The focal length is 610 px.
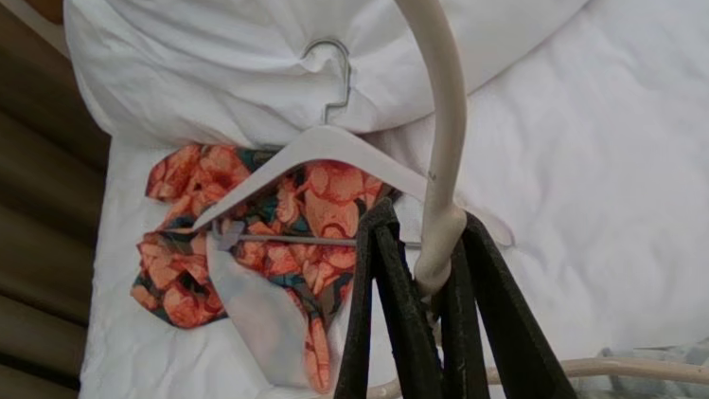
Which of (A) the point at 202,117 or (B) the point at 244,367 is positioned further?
(A) the point at 202,117

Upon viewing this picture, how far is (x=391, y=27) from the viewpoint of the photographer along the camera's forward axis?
2.136 feet

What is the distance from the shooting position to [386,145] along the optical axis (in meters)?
0.73

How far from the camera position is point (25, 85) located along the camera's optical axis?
1.75 m

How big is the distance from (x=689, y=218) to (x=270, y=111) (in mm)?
479

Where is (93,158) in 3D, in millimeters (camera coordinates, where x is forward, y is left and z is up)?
(1844, 772, 117)

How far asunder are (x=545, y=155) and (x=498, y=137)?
64 mm

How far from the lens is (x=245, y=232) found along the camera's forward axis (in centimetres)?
78.6

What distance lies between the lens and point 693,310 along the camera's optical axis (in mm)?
450

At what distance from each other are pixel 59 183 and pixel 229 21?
1184mm

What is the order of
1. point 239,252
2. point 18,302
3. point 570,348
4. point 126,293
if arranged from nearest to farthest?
point 570,348 < point 239,252 < point 126,293 < point 18,302

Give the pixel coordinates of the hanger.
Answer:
[434,92]

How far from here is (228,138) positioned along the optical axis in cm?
83.0

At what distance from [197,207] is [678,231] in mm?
598

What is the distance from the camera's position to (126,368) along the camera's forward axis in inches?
32.10

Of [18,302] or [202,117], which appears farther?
[18,302]

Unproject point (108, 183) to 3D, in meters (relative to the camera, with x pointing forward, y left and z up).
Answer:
(1.108, 0.438, 0.027)

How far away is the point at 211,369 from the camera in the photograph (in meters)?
0.73
